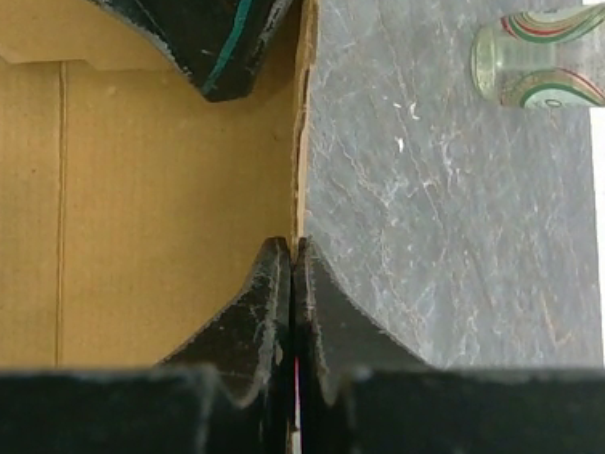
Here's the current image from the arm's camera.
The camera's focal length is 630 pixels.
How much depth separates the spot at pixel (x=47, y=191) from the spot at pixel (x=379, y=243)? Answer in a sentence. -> From the viewpoint, the spot at pixel (x=379, y=243) is farther than the spot at pixel (x=47, y=191) by approximately 16.6 cm.
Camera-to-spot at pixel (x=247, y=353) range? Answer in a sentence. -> In this image, the depth of the spot at pixel (x=247, y=353) is roughly 8.5 cm.
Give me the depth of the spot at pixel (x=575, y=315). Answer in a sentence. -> The image puts the spot at pixel (x=575, y=315) at a depth of 65.3 cm.
